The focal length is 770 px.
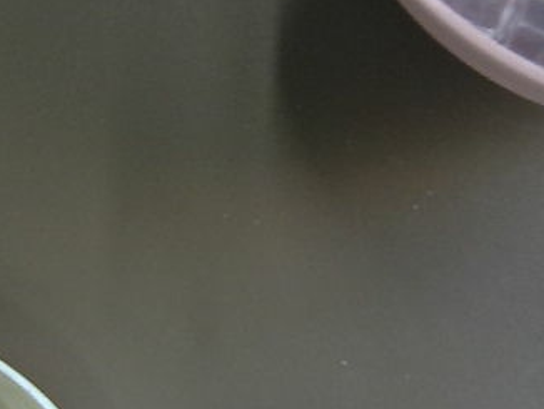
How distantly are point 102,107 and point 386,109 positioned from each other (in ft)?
0.321

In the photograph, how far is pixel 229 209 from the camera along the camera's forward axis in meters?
0.263

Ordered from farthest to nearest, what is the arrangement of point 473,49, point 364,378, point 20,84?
point 20,84 → point 364,378 → point 473,49

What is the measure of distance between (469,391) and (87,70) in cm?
16.9

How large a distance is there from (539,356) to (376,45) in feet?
0.383

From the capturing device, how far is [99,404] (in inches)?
10.31

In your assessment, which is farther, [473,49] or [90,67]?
[90,67]

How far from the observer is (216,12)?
0.885ft

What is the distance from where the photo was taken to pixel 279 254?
0.260 m

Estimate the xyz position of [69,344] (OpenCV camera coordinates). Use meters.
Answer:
(-0.069, 0.048, 0.265)

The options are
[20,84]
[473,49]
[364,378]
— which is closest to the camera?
[473,49]

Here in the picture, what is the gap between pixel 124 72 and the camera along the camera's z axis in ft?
0.890

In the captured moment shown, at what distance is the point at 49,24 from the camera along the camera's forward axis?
0.905 feet

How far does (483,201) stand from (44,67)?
158mm

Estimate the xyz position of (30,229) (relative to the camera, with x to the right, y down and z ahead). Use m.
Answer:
(-0.083, 0.009, 0.270)

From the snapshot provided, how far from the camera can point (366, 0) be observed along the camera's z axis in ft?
0.868

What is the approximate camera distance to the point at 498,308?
250 millimetres

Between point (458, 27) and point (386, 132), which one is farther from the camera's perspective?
point (386, 132)

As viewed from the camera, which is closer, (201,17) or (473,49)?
(473,49)

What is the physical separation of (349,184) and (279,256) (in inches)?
1.33

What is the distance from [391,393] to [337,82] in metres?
0.106

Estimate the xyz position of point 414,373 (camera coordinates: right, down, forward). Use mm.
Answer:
(47, 56, 251)

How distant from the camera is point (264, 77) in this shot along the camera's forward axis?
0.872 feet
